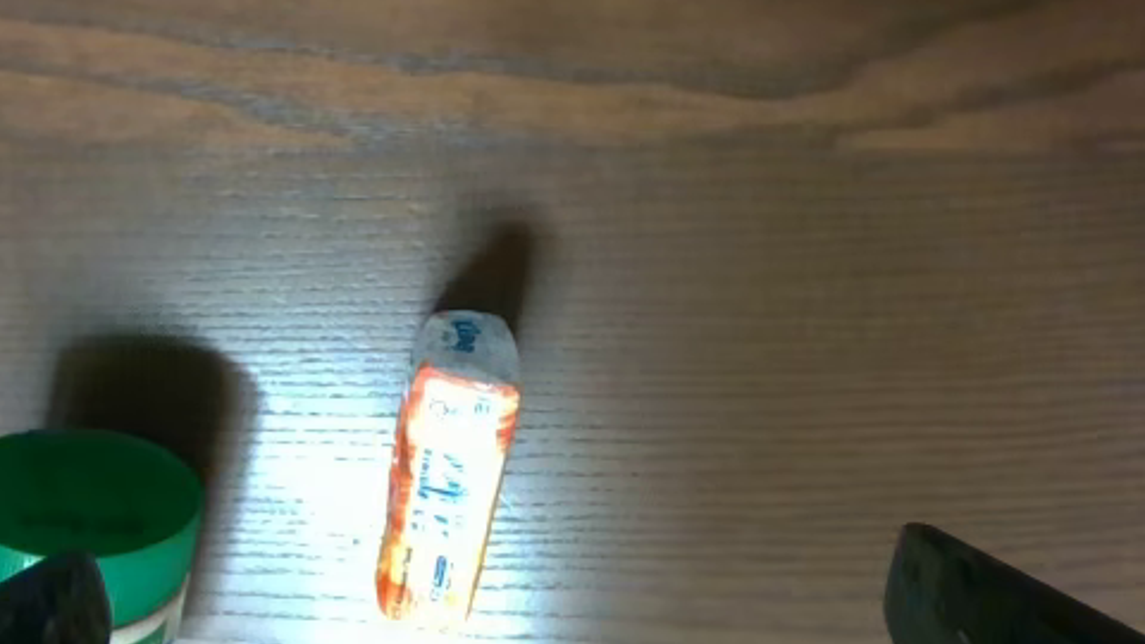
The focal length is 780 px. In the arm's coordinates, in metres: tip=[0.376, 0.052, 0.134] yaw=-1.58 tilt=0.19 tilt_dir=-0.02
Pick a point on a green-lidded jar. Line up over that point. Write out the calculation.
Green-lidded jar: pixel (48, 492)
Where the gripper would land: (480, 373)
Error right in the picture ≈ -0.116 m
Error up in the picture ≈ -0.039 m
Picture right, in the arm's axes = (cos(yaw), sin(yaw)) = (cos(-1.58), sin(-1.58)) = (-0.009, -1.000)
Picture up, in the arm's axes = (-sin(yaw), cos(yaw)) = (1.000, -0.009)
Move = error right × picture right + error up × picture up = -0.116 × (-0.009, -1.000) + (-0.039) × (1.000, -0.009) = (-0.038, 0.116) m
Target = tip + move = (0.376, 0.052) + (-0.038, 0.116) = (0.338, 0.168) m
Length of the move = √((-0.038)² + 0.116²) = 0.122 m
Already lined up (within 0.02 m)? 0.122 ≥ 0.02, so no
